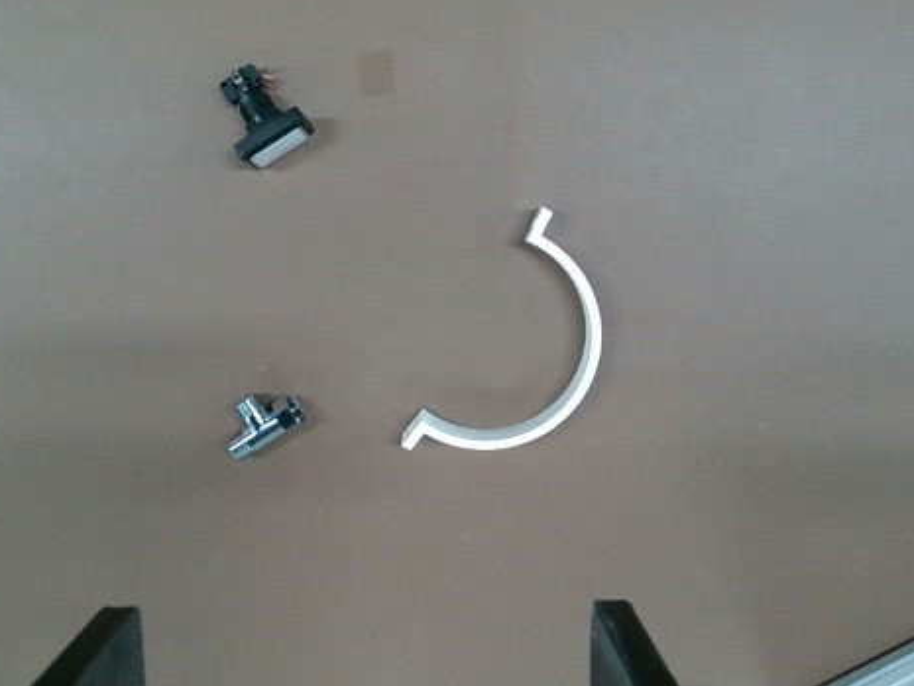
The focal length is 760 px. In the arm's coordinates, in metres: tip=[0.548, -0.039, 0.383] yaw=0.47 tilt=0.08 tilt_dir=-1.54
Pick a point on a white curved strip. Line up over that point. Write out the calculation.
White curved strip: pixel (427, 423)
Going straight down, the gripper lands at: (422, 334)
Gap right in the image ≈ 0.003 m
Gap up in the image ≈ -0.061 m
Image right, in the arm's axes = (cos(yaw), sin(yaw)) = (cos(0.47), sin(0.47)) = (0.892, 0.453)
Image up, in the arm's axes = (-sin(yaw), cos(yaw)) = (-0.453, 0.892)
Move = gap right * image right + gap up * image up = 0.003 * (0.892, 0.453) + (-0.061) * (-0.453, 0.892) = (0.030, -0.053) m
New position = tip + move = (0.548, -0.039) + (0.030, -0.053) = (0.578, -0.092) m
Length of the move = sqrt(0.030^2 + (-0.053)^2) = 0.061 m
Already lined up (within 0.02 m)? 0.061 >= 0.02, so no
